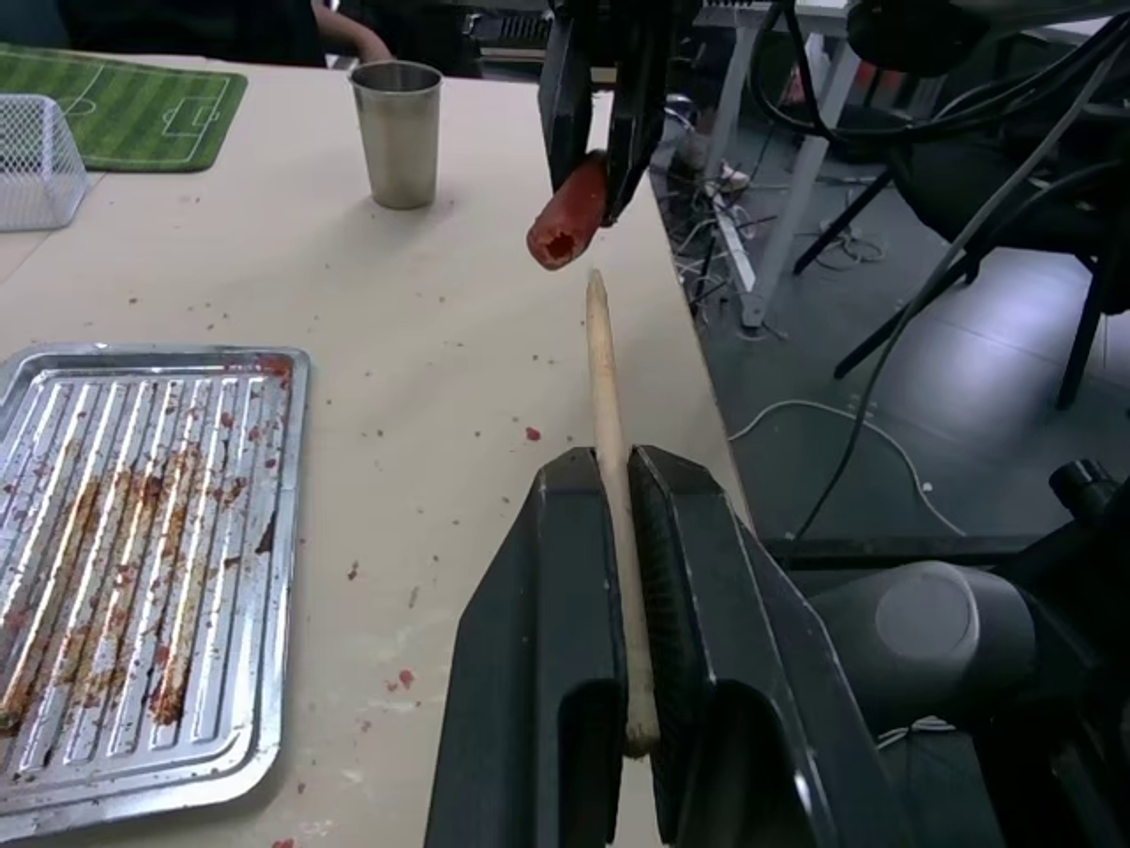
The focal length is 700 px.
Compared to 9cm, is the cup wider?
A) No
B) Yes
A)
Okay, the cup versus the wooden skewer: which one's closer to the camera?
A) the wooden skewer
B) the cup
A)
From end to end, how long is the cup?
A) 10.2cm
B) 4.6cm
A)
